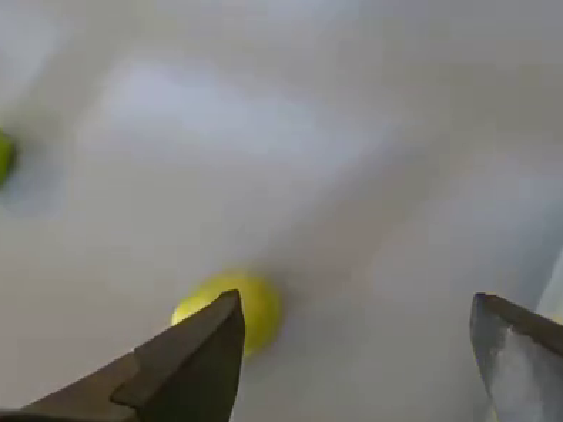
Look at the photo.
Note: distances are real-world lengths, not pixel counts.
Q: What is the direct line distance between the spot at [510, 59] and the spot at [130, 80]?
A: roughly 23.4 centimeters
Q: What is the direct line distance between the spot at [472, 355] and the spot at [120, 347]?
A: roughly 20.4 centimeters
Q: What is the direct line distance between the spot at [510, 201] and the spot at [271, 382]?
A: roughly 16.5 centimeters
